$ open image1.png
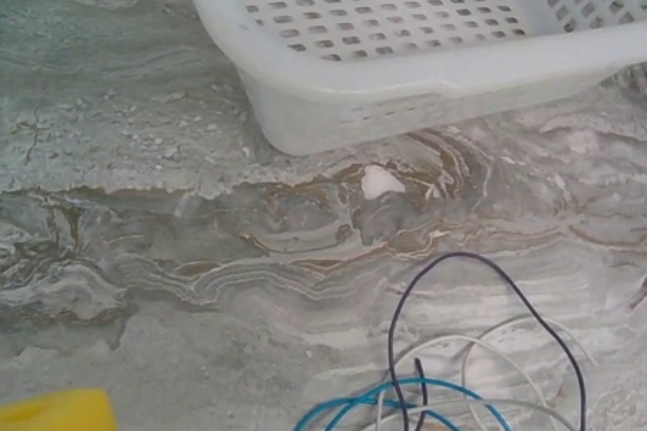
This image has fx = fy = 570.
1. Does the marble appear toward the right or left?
Left.
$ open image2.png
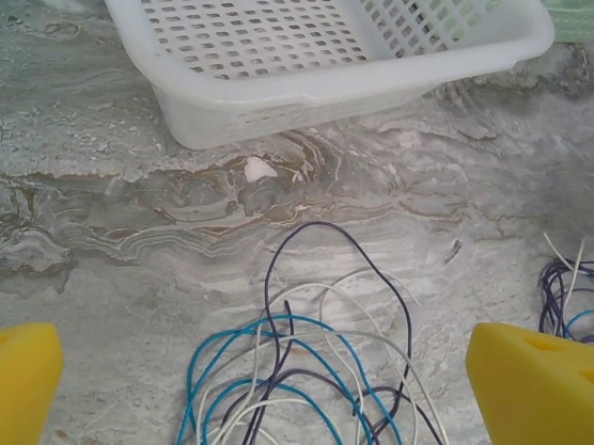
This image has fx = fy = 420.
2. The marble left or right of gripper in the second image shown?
Left.
